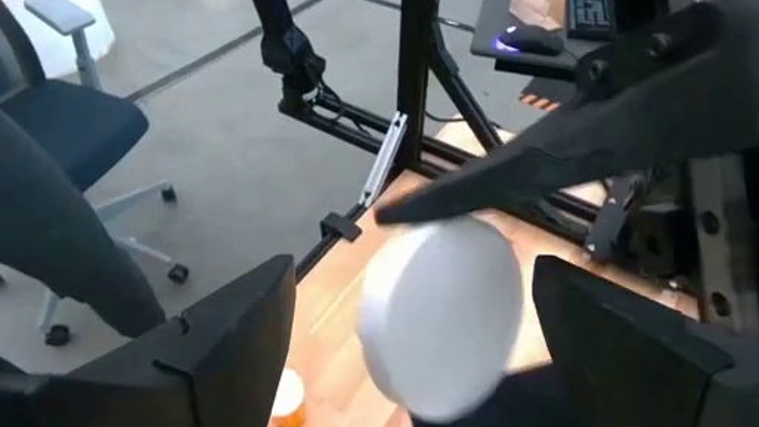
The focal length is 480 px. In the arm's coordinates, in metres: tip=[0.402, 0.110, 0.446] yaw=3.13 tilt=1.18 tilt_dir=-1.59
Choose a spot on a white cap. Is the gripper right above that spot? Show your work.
White cap: at (442, 297)
Going straight down, the gripper lands at: (420, 272)
Error right in the picture ≈ 0.003 m
Error up in the picture ≈ -0.012 m
Picture right, in the arm's axes = (cos(yaw), sin(yaw)) = (cos(3.13), sin(3.13)) = (-1.000, 0.012)
Picture up, in the arm's axes = (-sin(yaw), cos(yaw)) = (-0.012, -1.000)
Move = error right × picture right + error up × picture up = 0.003 × (-1.000, 0.012) + (-0.012) × (-0.012, -1.000) = (-0.003, 0.012) m
New position = tip + move = (0.402, 0.110) + (-0.003, 0.012) = (0.399, 0.122) m
Distance to move = √((-0.003)² + 0.012²) = 0.012 m
Lined up (within 0.02 m)? 0.012 < 0.02, so yes
